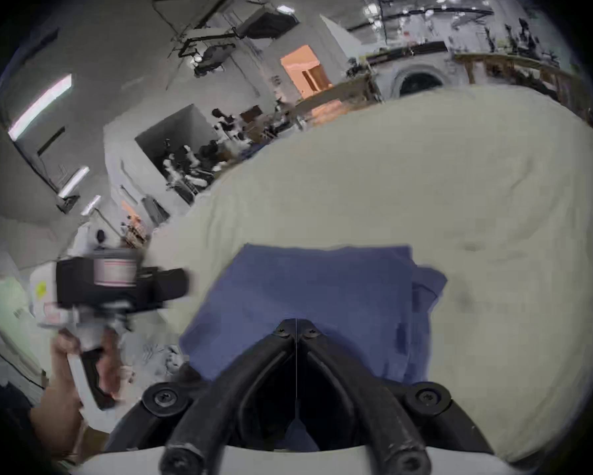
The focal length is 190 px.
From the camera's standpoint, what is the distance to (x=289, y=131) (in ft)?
11.693

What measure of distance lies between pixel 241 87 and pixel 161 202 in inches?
170.85

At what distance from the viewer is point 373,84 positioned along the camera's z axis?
37.95 inches

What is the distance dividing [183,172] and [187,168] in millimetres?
88

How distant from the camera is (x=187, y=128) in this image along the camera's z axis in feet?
14.264

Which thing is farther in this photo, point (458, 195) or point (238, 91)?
point (238, 91)

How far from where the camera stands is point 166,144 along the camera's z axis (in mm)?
2431

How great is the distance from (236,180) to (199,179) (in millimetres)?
2443

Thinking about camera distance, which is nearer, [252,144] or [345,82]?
[345,82]

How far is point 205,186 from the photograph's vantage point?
9.207 feet

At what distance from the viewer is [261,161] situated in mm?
824

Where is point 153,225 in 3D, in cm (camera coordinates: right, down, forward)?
(-355.0, -29.2, 381.4)

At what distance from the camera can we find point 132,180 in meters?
3.055

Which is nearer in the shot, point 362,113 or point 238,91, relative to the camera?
point 362,113

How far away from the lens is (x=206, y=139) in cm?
450.6

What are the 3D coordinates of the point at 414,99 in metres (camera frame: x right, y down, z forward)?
(0.461, -0.541, 0.511)

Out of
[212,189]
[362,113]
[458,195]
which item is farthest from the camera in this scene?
[212,189]

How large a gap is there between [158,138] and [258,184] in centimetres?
567.9

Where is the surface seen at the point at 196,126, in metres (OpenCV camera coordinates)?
(-2.818, -3.128, 4.243)

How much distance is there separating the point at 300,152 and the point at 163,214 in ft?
14.233

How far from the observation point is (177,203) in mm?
3596

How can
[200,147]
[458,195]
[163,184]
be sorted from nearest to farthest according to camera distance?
[458,195] → [163,184] → [200,147]

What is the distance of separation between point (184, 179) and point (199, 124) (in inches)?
105.36
